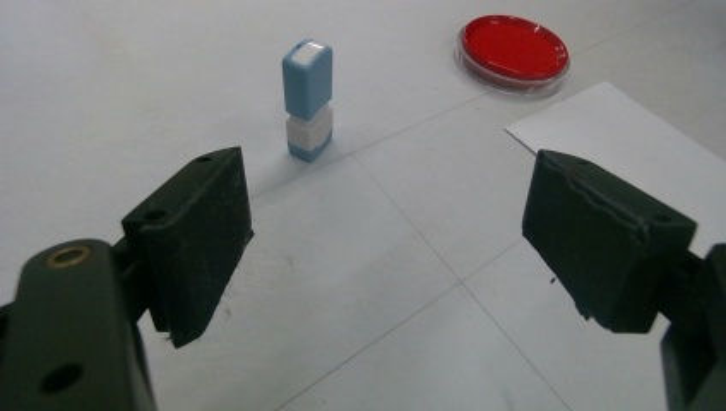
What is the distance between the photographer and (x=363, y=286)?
0.538 feet

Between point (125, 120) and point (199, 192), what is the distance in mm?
170

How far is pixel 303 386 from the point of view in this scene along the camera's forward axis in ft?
0.455

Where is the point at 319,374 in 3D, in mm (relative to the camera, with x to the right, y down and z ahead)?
(-17, 65, 142)

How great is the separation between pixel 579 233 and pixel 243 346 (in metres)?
0.124

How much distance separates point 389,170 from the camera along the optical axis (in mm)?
205

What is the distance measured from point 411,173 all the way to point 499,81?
0.341ft

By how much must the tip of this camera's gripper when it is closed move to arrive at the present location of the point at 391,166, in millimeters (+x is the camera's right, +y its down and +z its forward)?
(11, -17, 98)

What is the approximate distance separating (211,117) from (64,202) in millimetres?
84

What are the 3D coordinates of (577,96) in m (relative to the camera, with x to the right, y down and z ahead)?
(0.149, -0.076, 0.257)

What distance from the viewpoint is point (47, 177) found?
0.183m

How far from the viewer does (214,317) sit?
15.1cm

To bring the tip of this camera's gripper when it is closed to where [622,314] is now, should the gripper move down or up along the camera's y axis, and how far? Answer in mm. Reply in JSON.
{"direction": "down", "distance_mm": 27}

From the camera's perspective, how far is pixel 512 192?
0.203 metres

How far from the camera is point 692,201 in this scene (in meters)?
0.209

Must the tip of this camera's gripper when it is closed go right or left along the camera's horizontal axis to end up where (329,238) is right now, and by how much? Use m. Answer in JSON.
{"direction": "left", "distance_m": 0.021}

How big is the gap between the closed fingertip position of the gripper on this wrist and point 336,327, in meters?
0.073

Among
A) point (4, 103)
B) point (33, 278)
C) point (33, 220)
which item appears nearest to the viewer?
point (33, 278)

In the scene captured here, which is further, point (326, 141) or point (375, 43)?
point (375, 43)

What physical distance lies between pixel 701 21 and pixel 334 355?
432 millimetres

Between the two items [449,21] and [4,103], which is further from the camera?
[449,21]

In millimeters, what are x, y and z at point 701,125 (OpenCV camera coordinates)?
(228, -54, 248)

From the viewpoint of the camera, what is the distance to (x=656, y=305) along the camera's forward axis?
0.237 feet

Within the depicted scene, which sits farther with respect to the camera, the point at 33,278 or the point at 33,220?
the point at 33,220

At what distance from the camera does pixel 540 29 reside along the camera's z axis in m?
0.277

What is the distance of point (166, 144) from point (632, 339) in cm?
24.6

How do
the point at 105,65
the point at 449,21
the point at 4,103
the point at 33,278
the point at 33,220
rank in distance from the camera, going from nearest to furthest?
1. the point at 33,278
2. the point at 33,220
3. the point at 4,103
4. the point at 105,65
5. the point at 449,21
